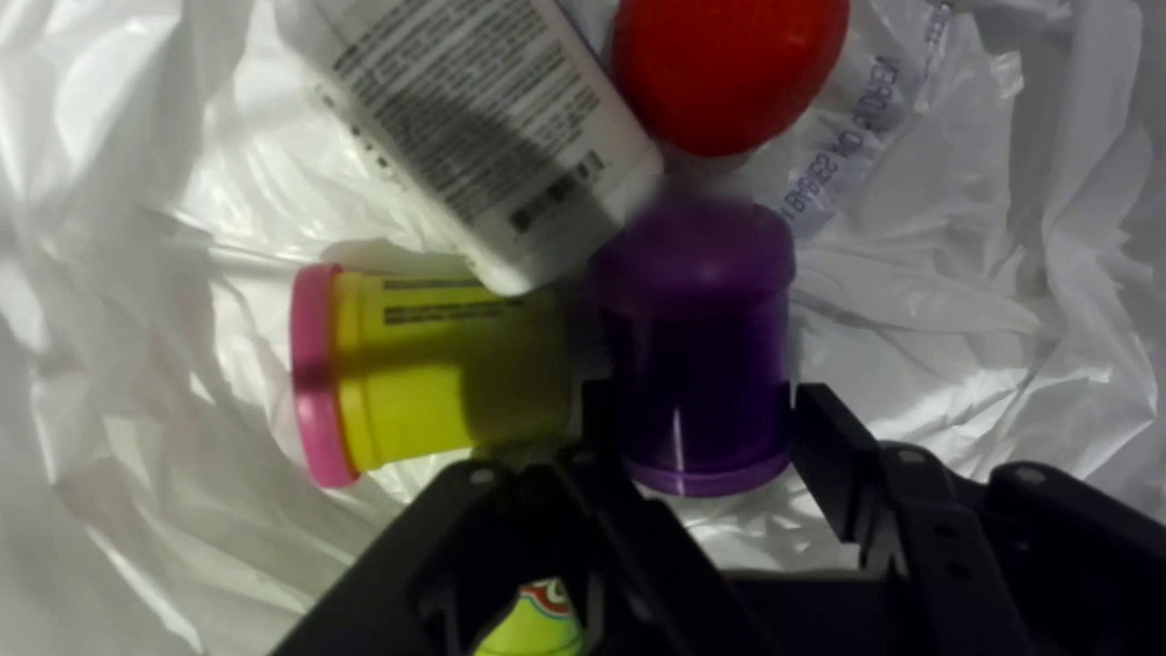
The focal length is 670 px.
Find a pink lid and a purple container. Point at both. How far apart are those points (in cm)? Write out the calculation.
Pink lid: at (313, 385), depth ~ 13.1 cm
Purple container: at (694, 271), depth ~ 13.2 cm
Offset across the image ~ 7.8 cm
Depth offset = 13.2 - 13.1 = 0.1 cm
Total distance = sqrt(offset across the image**2 + depth offset**2) = sqrt(7.8**2 + 0.1**2) = 7.8 cm
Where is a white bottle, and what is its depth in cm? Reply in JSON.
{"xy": [568, 158], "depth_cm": 11.1}
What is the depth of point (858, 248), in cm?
16.5
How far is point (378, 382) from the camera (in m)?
0.14
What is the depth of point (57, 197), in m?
0.15
